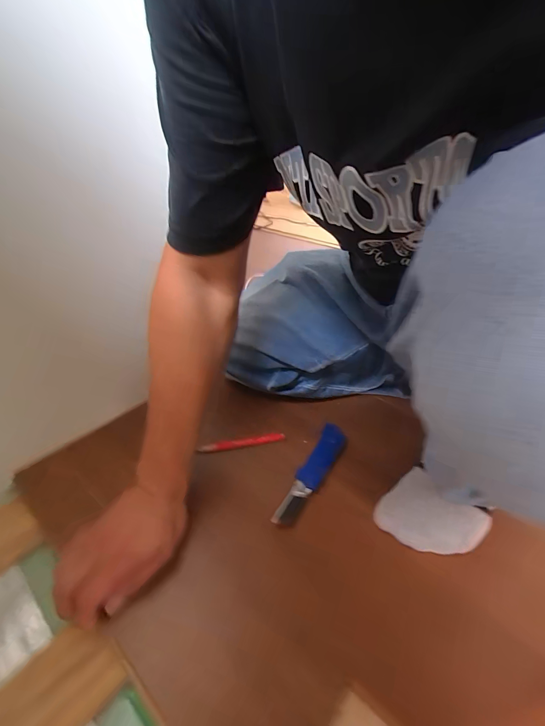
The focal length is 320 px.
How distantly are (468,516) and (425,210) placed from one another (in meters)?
0.358

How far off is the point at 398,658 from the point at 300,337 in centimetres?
45.1

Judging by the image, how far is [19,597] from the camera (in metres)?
0.347

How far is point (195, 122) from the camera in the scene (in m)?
0.248

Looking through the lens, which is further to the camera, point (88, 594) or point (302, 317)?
point (302, 317)

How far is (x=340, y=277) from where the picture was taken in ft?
1.590

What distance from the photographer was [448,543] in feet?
1.170

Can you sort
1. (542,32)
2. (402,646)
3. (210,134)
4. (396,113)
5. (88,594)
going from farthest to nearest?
(402,646), (88,594), (210,134), (396,113), (542,32)

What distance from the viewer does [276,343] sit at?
0.506 meters

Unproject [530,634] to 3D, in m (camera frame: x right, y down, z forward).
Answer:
(0.315, 0.331, 0.385)

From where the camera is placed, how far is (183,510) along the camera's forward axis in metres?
0.362

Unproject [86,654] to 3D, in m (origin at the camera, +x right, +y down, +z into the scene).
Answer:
(-0.173, 0.272, 0.294)

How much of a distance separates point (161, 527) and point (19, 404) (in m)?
0.178

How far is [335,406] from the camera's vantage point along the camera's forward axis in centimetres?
65.4

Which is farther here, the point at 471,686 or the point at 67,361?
the point at 471,686

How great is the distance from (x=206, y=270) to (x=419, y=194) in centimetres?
22.6

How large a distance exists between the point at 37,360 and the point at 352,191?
0.916ft

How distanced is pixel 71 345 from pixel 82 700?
1.031ft

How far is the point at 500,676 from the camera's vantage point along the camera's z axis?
1.220 feet

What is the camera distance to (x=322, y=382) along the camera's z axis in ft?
1.781

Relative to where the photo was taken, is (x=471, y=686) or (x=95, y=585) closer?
(x=95, y=585)

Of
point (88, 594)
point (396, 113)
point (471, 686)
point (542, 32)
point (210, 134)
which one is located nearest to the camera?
point (542, 32)

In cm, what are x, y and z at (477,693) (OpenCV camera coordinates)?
(23.6, 38.1, 36.4)
